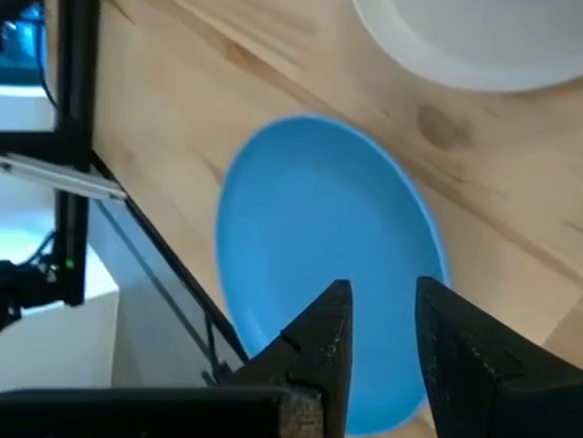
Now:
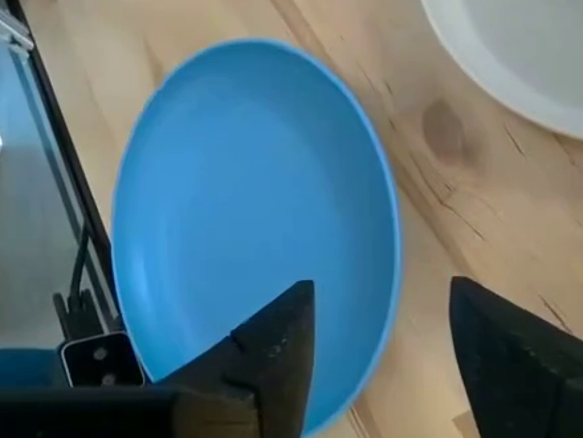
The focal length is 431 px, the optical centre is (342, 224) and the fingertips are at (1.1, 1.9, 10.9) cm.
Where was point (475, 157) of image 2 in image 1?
[467, 136]
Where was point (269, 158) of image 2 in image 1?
[319, 203]
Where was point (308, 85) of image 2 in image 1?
[324, 136]
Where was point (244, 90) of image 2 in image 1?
[282, 161]
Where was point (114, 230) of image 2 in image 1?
[228, 303]
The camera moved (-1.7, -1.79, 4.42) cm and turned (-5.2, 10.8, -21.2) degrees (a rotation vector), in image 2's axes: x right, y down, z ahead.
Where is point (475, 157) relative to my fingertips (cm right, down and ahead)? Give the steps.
In image 1: (467, 136)
Lens distortion: small
Without the rotation = (467, 136) rotated by (5.2, -10.8, 21.2) degrees = (415, 136)
Parallax in x = 415 - 475 = -60 px
Pixels from centre = 415 - 342 = 73 px
Depth = (focal length * move right - pixels from centre * move ahead) / parallax = (431 * (-1.7) - 73 * 4.42) / (-60) = (-732.7 - 322.66) / (-60) = -1055.36 / (-60) = 17.6 cm
Right of the camera = (x - centre x) * depth / focal length = (475 - 342) * 17.6 / 431 = 5.4 cm
Down from the camera = (y - centre y) * depth / focal length = (157 - 224) * 17.6 / 431 = -2.7 cm
From the fingertips = (right, down, depth) - fingertips = (5.4, -2.7, 17.6) - (1.1, 1.9, 10.9) = (4.3, -4.6, 6.7) cm
Between the fingers? no
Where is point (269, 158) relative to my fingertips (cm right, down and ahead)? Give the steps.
In image 1: (319, 203)
Lens distortion: small
Without the rotation = (319, 203) rotated by (5.2, -10.8, 21.2) degrees = (254, 141)
Parallax in y = 141 - 158 = -17 px
Pixels from centre = 141 - 224 = -83 px
Depth = (focal length * move down - pixels from centre * move ahead) / parallax = (431 * (-1.79) - (-83) * 4.42) / (-17) = (-771.49 - (-366.86)) / (-17) = -404.63 / (-17) = 23.8 cm
Right of the camera = (x - centre x) * depth / focal length = (269 - 342) * 23.8 / 431 = -4.0 cm
Down from the camera = (y - centre y) * depth / focal length = (158 - 224) * 23.8 / 431 = -3.6 cm
From the fingertips = (right, down, depth) - fingertips = (-4.0, -3.6, 23.8) - (1.1, 1.9, 10.9) = (-5.1, -5.5, 12.9) cm
Between the fingers? no
